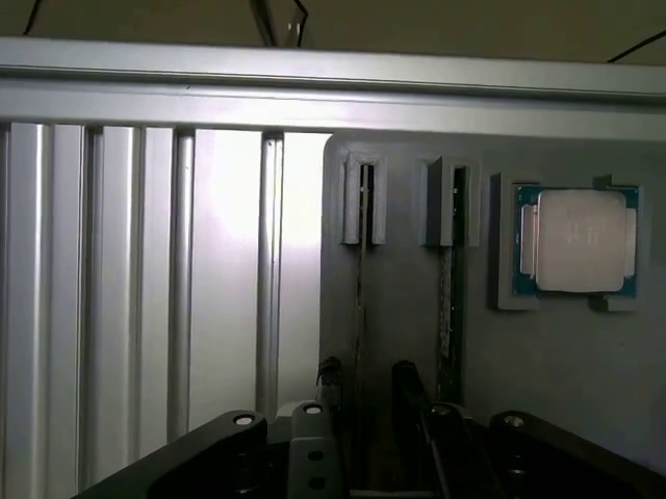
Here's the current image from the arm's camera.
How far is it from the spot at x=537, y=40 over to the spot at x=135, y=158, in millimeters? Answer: 1167 mm
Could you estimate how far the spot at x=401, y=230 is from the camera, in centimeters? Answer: 17.8 cm
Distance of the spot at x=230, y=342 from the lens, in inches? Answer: 7.3 in
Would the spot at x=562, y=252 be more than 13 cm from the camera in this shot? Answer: yes
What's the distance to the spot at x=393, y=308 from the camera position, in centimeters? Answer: 17.7 cm
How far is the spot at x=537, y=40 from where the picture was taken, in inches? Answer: 40.8 in
